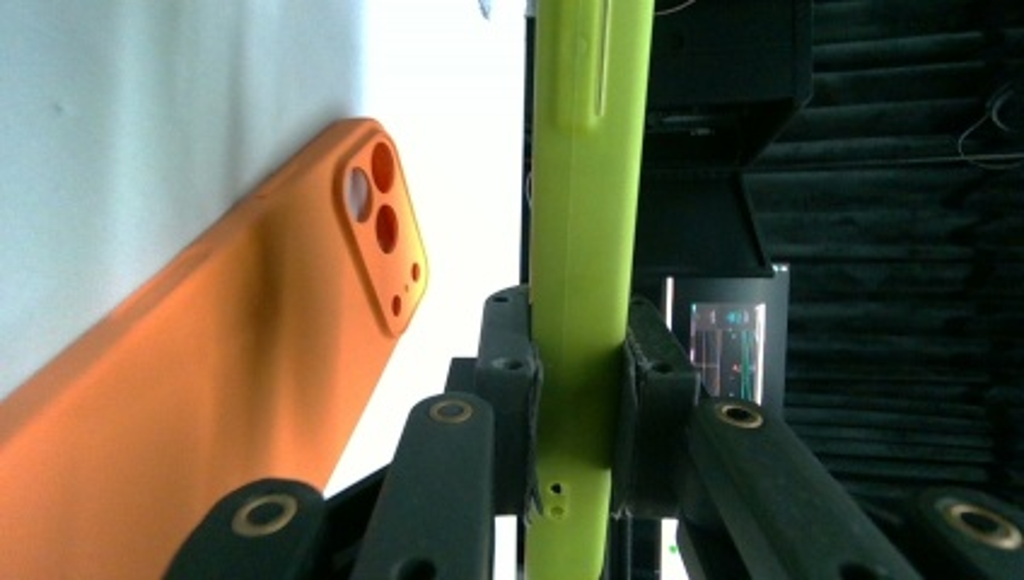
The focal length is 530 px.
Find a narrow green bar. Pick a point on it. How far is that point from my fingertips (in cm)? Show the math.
Where the fingertips would meet: pixel (553, 320), depth ~ 11.2 cm
Narrow green bar: pixel (592, 30), depth ~ 7.0 cm
Forward = object depth - fingertip depth = 7.0 - 11.2 = -4.2 cm
Right of the fingertips ~ 0.2 cm
Down from the fingertips ~ -4.1 cm
Straight-line distance = sqrt(forward**2 + right**2 + down**2) = sqrt((-4.2)**2 + 0.2**2 + (-4.1)**2) = 5.9 cm
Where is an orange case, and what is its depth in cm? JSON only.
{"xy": [204, 395], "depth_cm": 10.4}
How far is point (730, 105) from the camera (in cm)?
112.6
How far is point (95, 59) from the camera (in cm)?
9.4
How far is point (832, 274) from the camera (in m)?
1.991
